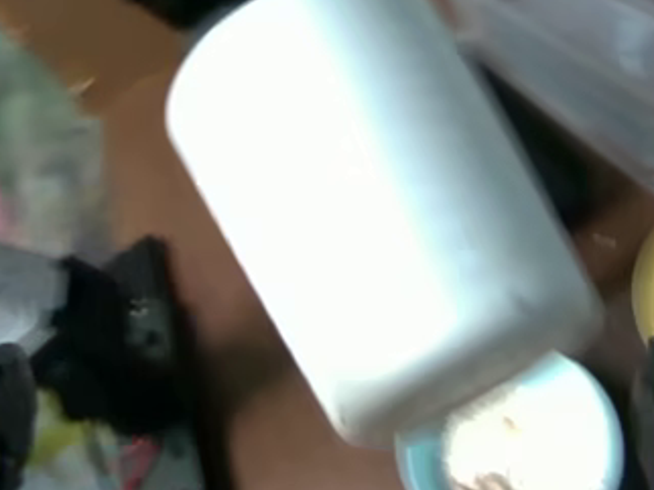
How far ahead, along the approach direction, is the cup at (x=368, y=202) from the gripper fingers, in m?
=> 0.042 m from the fingertips.
